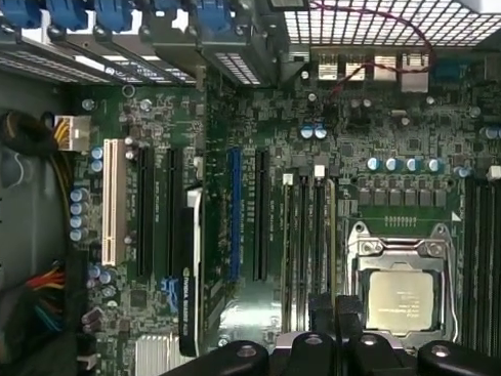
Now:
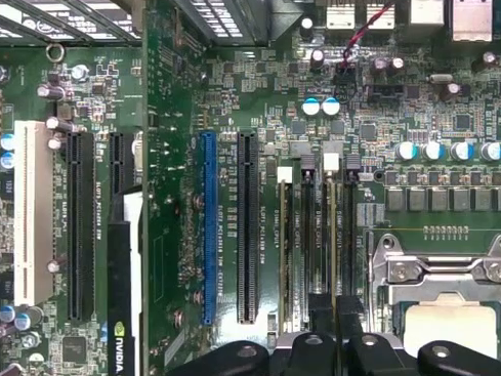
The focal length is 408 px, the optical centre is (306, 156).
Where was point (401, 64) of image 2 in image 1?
[369, 103]
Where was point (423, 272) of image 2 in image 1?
[383, 248]
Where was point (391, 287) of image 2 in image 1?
[361, 258]
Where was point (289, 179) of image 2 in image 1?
[290, 182]
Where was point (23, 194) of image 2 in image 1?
[108, 189]
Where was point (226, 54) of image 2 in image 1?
[248, 94]
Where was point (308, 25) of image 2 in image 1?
[306, 76]
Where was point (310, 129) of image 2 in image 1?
[306, 147]
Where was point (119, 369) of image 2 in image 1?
[185, 297]
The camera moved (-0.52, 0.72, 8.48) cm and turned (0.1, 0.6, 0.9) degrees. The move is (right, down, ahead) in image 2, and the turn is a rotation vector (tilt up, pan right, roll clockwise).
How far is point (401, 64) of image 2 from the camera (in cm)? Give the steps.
Match in image 1: (369, 103)
Lens distortion: small
Corrected for the turn = (369, 103) rotated by (-0.1, -0.6, -0.9) degrees = (364, 103)
Shift in y = 103 - 64 = 39 px
Pixels from centre = 103 - 156 = -53 px
Depth = (focal length × move down - pixels from centre × move ahead) / shift = (408 × 0.72 - (-53) × 8.48) / 39 = (293.76 - (-449.44)) / 39 = 743.2 / 39 = 19.1 cm
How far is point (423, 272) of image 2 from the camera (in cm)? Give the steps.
Match in image 1: (383, 248)
Lens distortion: small
Corrected for the turn = (383, 248) rotated by (-0.1, -0.6, -0.9) degrees = (380, 247)
Shift in x = 380 - 423 = -43 px
Pixels from centre = 380 - 306 = 74 px
Depth = (focal length × move right - pixels from centre × move ahead) / shift = (408 × (-0.52) - 74 × 8.48) / (-43) = (-212.16 - 627.52) / (-43) = -839.68 / (-43) = 19.5 cm
